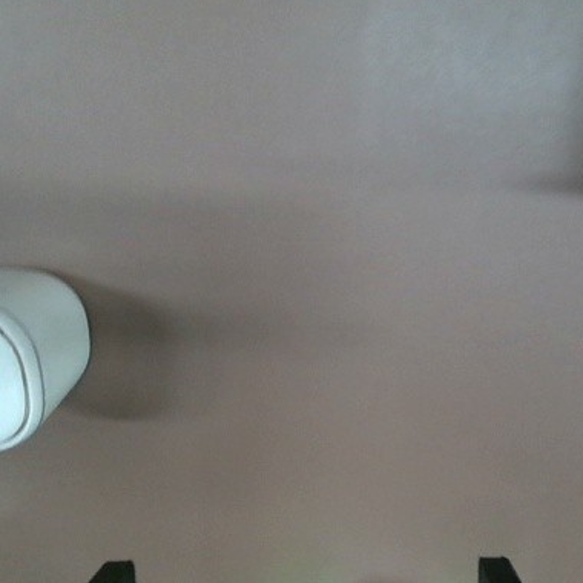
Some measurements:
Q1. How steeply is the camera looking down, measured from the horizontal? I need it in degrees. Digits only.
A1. 74

